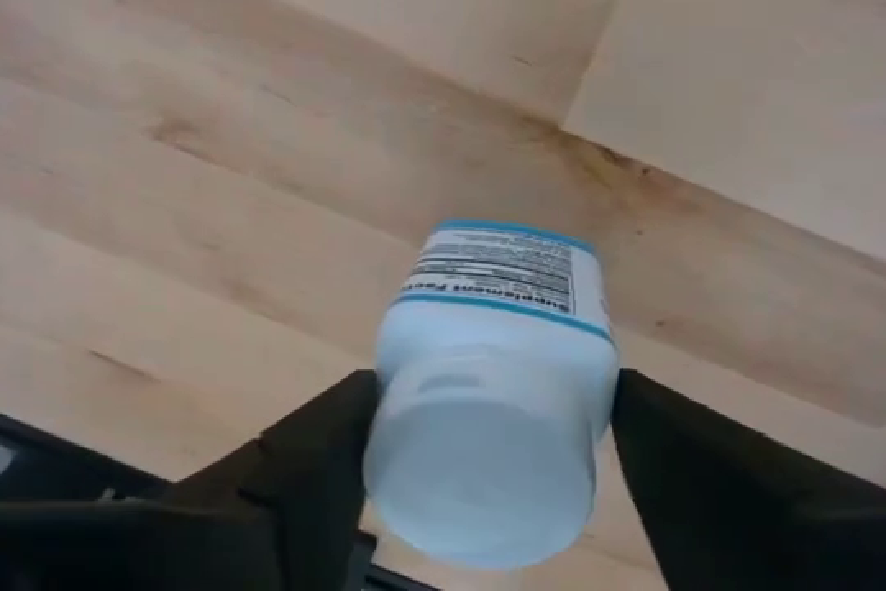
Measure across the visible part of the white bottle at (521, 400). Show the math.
Real span ≈ 4.1 cm
Opposite edges: (379, 376), (607, 415)
Apparent span = sqrt((607 - 379)^2 + (415 - 376)^2) = 231 px
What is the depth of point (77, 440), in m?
0.225
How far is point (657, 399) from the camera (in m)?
0.089
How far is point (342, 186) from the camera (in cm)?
15.1
